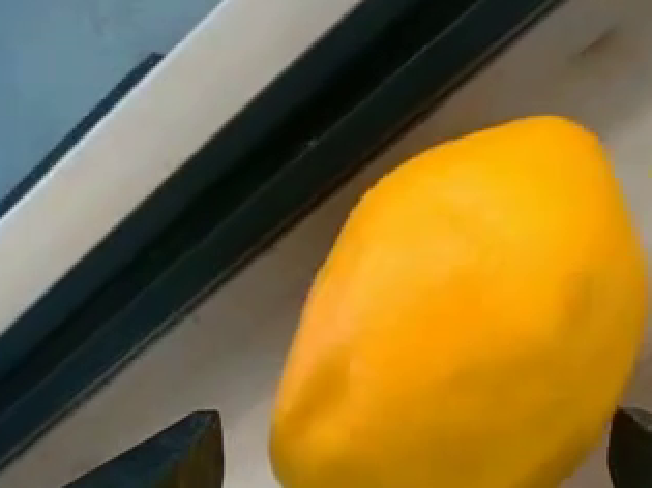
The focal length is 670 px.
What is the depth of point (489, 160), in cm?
10.3
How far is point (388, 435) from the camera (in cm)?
10.1
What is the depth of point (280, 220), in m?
0.14
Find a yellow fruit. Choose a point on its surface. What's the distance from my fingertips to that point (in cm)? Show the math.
Where the fingertips would meet: pixel (432, 441), depth ≈ 10.9 cm
Yellow fruit: pixel (462, 362), depth ≈ 9.7 cm
Ahead = object depth − fingertip depth = 9.7 − 10.9 = -1.2 cm
Right of the fingertips ≈ 0.3 cm
Down from the fingertips ≈ -1.3 cm
Straight-line distance = √(ahead² + right² + down²) = √((-1.2)² + 0.3² + (-1.3)²) = 1.8 cm
